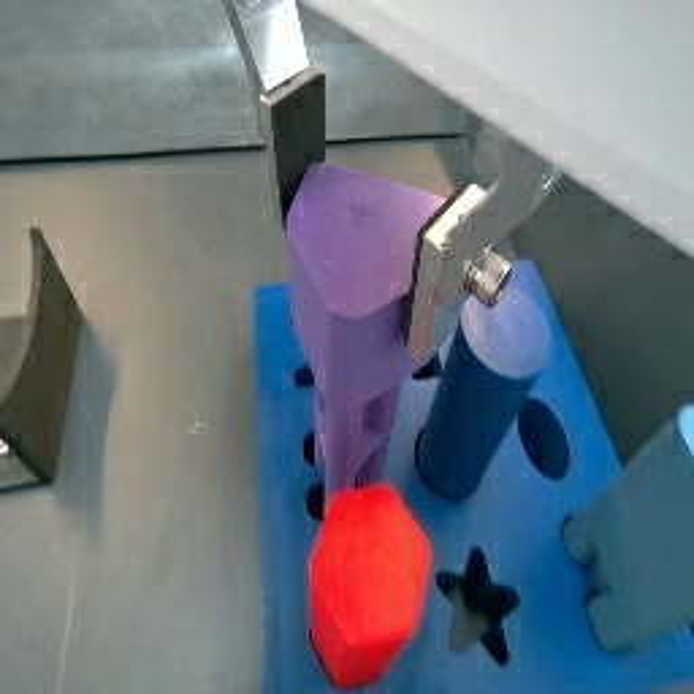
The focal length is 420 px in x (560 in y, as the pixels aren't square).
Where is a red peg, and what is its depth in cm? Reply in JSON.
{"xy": [364, 573], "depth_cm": 13.6}
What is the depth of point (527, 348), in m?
0.18
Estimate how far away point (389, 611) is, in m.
0.13
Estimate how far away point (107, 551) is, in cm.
28.0
